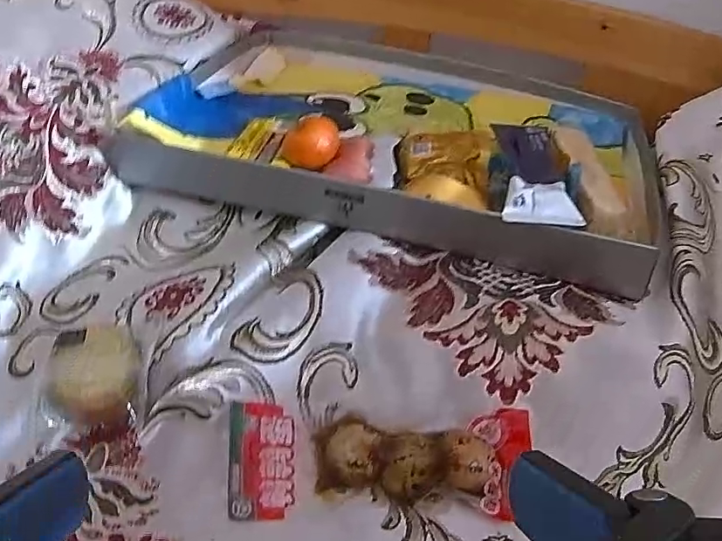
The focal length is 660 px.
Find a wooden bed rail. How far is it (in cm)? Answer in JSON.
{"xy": [466, 0], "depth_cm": 51.5}
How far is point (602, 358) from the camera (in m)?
0.301
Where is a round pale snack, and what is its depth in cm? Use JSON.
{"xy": [93, 375], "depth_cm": 30.6}
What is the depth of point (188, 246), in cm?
41.0
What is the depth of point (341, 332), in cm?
33.2
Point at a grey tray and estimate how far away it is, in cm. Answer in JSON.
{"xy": [383, 218], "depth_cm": 36.6}
